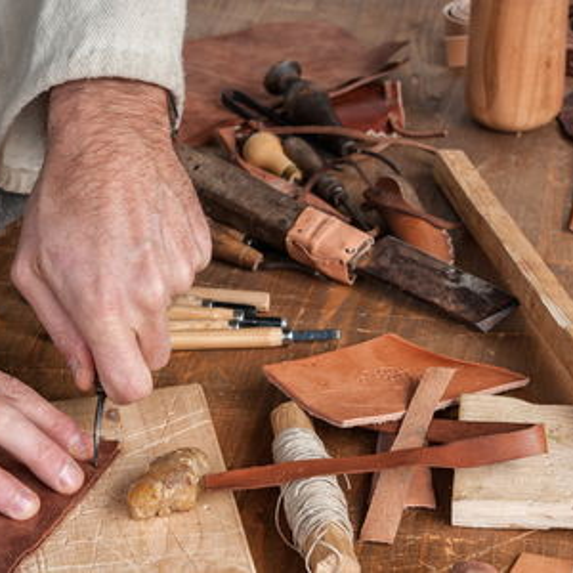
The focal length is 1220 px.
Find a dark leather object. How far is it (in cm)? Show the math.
Location: (262, 56)
Opposite edges: (186, 84), (405, 42)
Size in pixels = √((405 - 186)² + (84 - 42)²) = 223 px
Actual size ≈ 19.2 cm
Distance from the camera = focal length × actual size / size in pixels = 1220 × 19.2 / 223 = 105.0 cm
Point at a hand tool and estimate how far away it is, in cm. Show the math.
Location: (371, 262)
Opposite edges: (176, 151), (505, 316)
Size in pixels = √((505 - 176)² + (316 - 151)²) = 368 px
Actual size ≈ 23.0 cm
Distance from the camera = focal length × actual size / size in pixels = 1220 × 23.0 / 368 = 76.2 cm
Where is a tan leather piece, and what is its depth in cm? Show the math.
Location: (392, 459)
Opposite edges: (205, 482), (545, 440)
Size in pixels = √((545 - 205)² + (482 - 440)²) = 343 px
Actual size ≈ 17.0 cm
Distance from the camera = focal length × actual size / size in pixels = 1220 × 17.0 / 343 = 60.5 cm
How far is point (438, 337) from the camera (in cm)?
73.4
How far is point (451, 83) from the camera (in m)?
1.006
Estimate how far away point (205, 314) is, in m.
0.754
